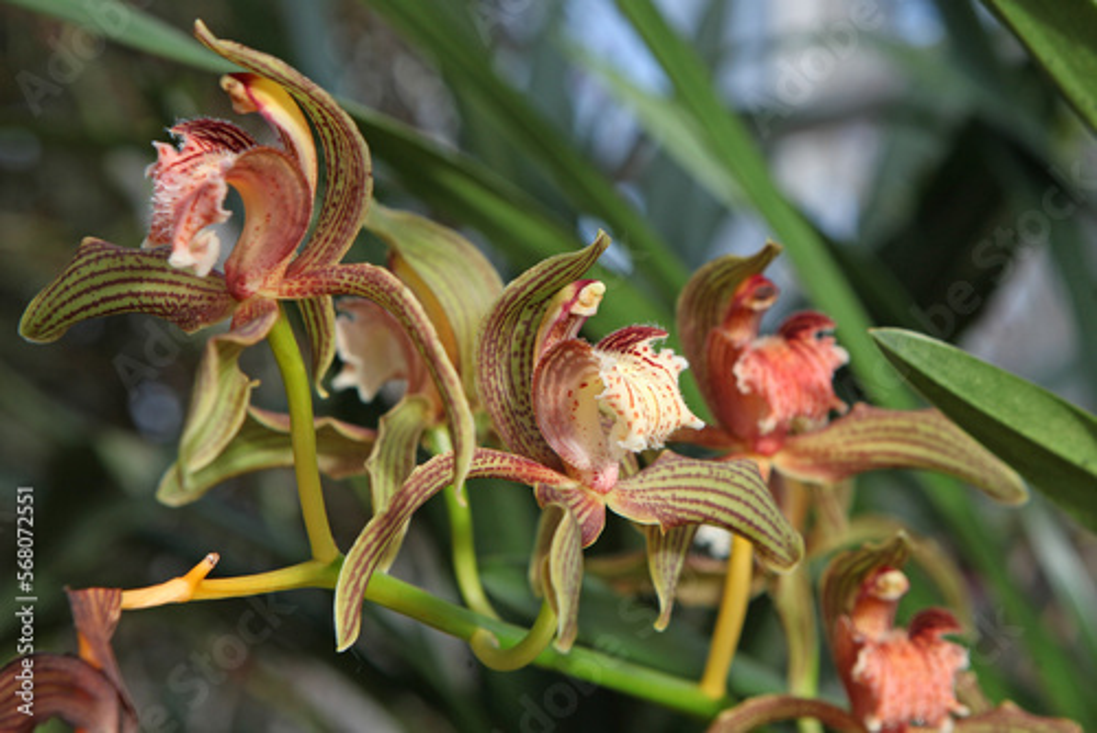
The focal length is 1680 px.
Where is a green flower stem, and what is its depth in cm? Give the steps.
Location: (551, 657)
Edge pixels: (367, 587), (718, 709)
Span in pixels = sqrt((718 - 367)^2 + (709 - 587)^2) = 372 px
Real span ≈ 6.4 cm
Depth = focal length * real span / span in pixels = 1680 * 6.4 / 372 = 28.9 cm
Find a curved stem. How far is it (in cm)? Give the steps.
Location: (303, 440)
Edge pixels: (279, 306), (323, 562)
Span in pixels = sqrt((323 - 279)^2 + (562 - 306)^2) = 260 px
Real span ≈ 4.1 cm
Depth = focal length * real span / span in pixels = 1680 * 4.1 / 260 = 26.5 cm
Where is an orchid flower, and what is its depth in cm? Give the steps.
Location: (253, 255)
Edge pixels: (178, 501), (292, 71)
Span in pixels = sqrt((292 - 178)^2 + (501 - 71)^2) = 445 px
Real span ≈ 7.0 cm
Depth = focal length * real span / span in pixels = 1680 * 7.0 / 445 = 26.4 cm
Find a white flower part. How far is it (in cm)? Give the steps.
Location: (641, 389)
Edge pixels: (626, 330), (657, 446)
Span in pixels = sqrt((657 - 626)^2 + (446 - 330)^2) = 120 px
Real span ≈ 1.9 cm
Depth = focal length * real span / span in pixels = 1680 * 1.9 / 120 = 26.6 cm
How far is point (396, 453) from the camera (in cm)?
28.9
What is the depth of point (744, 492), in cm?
27.0
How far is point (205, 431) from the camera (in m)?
0.28
